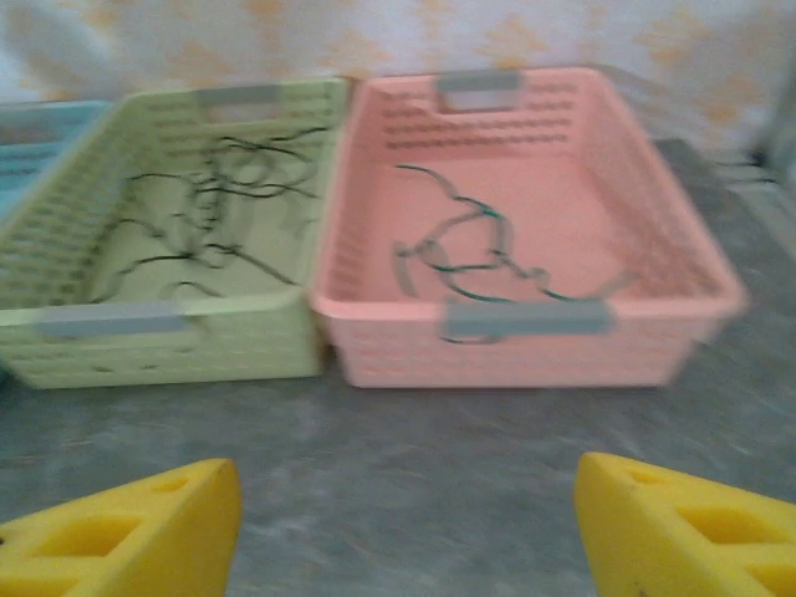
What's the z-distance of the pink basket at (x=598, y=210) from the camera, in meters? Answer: Somewhere near 0.401 m.
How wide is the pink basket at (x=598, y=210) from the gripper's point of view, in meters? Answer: About 0.209 m.
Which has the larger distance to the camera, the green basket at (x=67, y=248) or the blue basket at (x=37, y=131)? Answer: That's the blue basket.
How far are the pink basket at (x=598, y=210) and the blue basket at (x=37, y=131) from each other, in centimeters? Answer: Approximately 52.0 cm.
